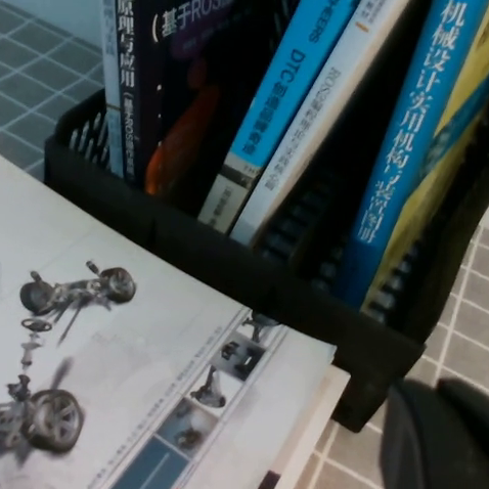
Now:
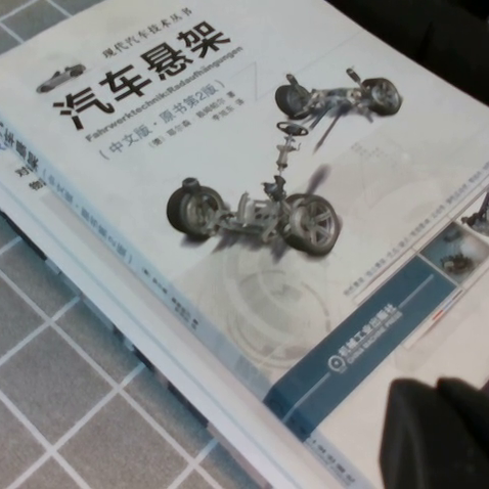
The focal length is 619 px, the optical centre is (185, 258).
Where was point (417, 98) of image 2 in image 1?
[149, 284]
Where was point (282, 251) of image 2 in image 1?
[27, 453]
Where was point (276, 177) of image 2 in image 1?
[21, 376]
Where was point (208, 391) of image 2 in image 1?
out of view
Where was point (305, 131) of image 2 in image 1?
[49, 326]
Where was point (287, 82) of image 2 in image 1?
[32, 279]
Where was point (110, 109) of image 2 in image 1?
out of view
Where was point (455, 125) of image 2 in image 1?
[181, 305]
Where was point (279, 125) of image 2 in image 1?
[24, 322]
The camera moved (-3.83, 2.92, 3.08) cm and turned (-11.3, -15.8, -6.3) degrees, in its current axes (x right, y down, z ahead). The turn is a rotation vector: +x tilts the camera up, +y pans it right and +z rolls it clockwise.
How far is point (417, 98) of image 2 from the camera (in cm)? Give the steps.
In image 1: (149, 284)
Lens distortion: small
Without the rotation = (149, 284) rotated by (11.3, 15.8, 6.3) degrees = (327, 165)
Disparity in x = 327 - 417 = -90 px
Pixels from centre = 327 - 185 = 142 px
Depth = (focal length × move right - pixels from centre × move ahead) / disparity = (619 × (-3.83) - 142 × 3.08) / (-90) = (-2370.77 - 437.36) / (-90) = -2808.13 / (-90) = 31.2 cm
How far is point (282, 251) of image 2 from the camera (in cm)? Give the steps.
In image 1: (27, 453)
Lens distortion: small
Without the rotation = (27, 453) rotated by (11.3, 15.8, 6.3) degrees = (191, 313)
Disparity in x = 191 - 282 = -91 px
Pixels from centre = 191 - 185 = 6 px
Depth = (focal length × move right - pixels from centre × move ahead) / disparity = (619 × (-3.83) - 6 × 3.08) / (-91) = (-2370.77 - 18.48) / (-91) = -2389.25 / (-91) = 26.3 cm
